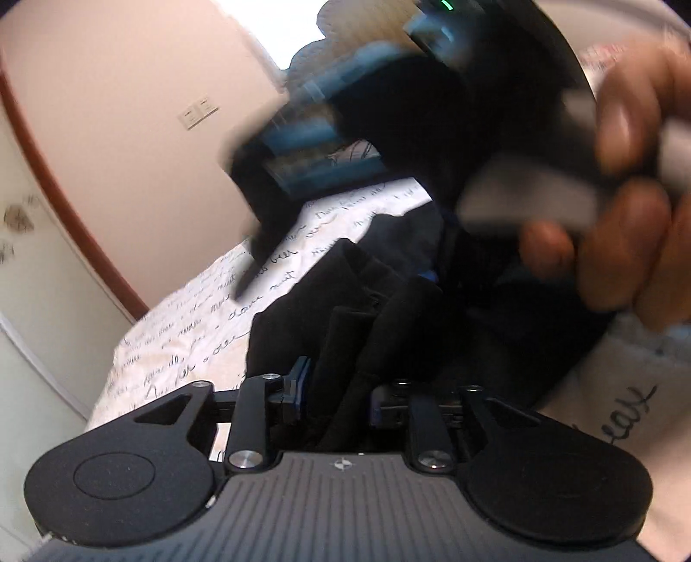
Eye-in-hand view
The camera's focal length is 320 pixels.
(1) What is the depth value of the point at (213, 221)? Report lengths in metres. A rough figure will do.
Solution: About 1.33m.
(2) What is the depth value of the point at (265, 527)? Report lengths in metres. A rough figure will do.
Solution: About 0.04m.
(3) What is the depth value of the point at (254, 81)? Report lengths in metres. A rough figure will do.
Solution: About 1.20m.
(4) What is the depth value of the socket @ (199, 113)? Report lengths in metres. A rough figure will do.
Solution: About 1.17m.
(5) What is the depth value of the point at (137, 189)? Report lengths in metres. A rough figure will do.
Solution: About 1.18m.
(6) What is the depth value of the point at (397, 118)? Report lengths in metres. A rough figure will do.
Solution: About 0.09m.
